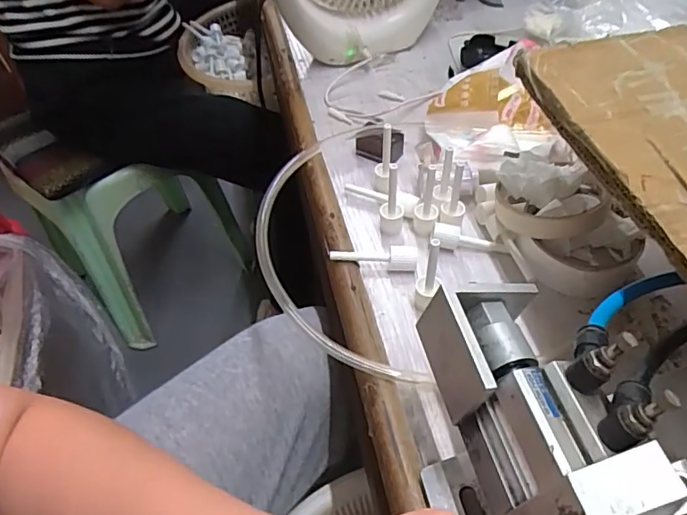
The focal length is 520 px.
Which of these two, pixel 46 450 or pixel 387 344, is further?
pixel 387 344

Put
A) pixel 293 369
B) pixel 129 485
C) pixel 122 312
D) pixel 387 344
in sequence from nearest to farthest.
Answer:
pixel 129 485 → pixel 387 344 → pixel 293 369 → pixel 122 312

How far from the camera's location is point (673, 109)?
0.283 m

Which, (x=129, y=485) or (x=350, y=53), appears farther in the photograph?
(x=350, y=53)

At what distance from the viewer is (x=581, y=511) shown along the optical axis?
0.600 feet

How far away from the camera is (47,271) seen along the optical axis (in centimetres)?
79.2

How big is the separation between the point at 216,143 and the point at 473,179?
605 millimetres

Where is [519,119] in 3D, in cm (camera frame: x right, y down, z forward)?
(16.5, -12.9, 47.3)

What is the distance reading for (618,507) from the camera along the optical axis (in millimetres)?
177

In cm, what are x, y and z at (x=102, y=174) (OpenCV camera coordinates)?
(-40.4, -14.0, 89.8)

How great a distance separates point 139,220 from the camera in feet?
4.716

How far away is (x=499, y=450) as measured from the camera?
229 millimetres

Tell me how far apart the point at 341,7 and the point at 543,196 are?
33.4cm

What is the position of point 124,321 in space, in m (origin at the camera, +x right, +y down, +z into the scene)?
(-0.464, 0.136, 1.134)

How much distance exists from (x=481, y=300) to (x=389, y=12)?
16.53 inches

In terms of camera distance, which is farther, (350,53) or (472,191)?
(350,53)

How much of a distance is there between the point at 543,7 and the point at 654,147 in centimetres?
36.9

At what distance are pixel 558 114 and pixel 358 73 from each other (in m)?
0.313

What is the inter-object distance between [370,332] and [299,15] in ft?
1.209

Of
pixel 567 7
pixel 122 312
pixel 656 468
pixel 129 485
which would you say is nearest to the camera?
pixel 656 468

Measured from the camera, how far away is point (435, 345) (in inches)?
10.52

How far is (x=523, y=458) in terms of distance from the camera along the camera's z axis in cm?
21.5

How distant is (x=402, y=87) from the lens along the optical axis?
553 millimetres
